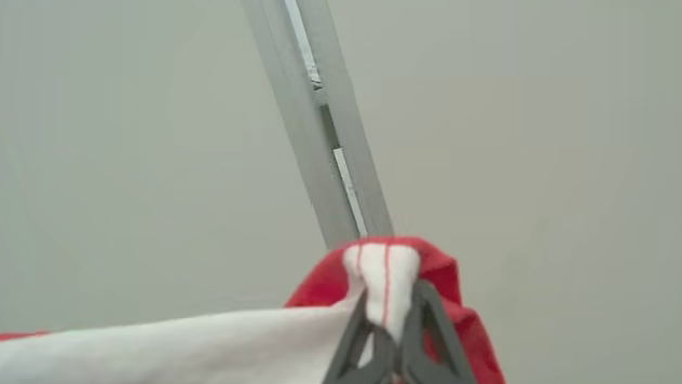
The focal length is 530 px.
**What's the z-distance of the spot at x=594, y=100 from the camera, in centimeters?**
Around 46.0 cm.

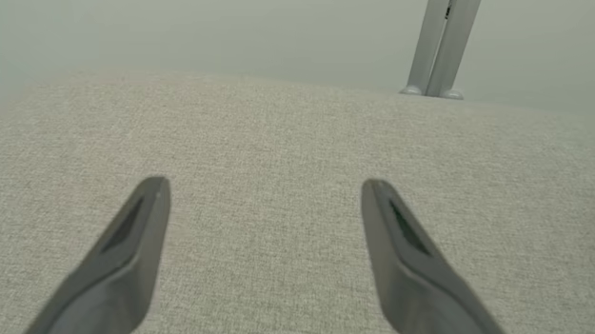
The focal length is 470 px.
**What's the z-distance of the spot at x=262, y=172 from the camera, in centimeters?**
Around 31.2 cm.

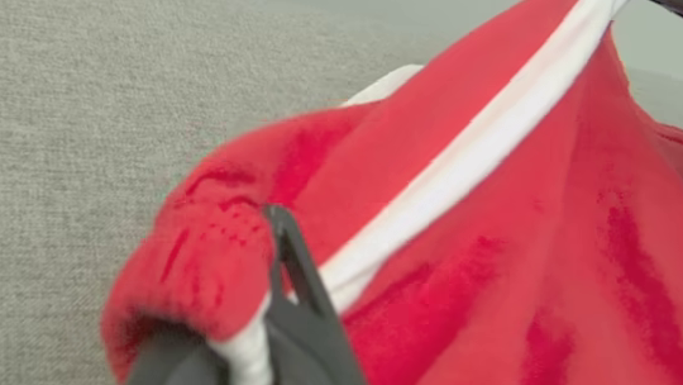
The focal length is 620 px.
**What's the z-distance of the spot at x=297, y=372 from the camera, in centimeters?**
Around 7.2 cm.

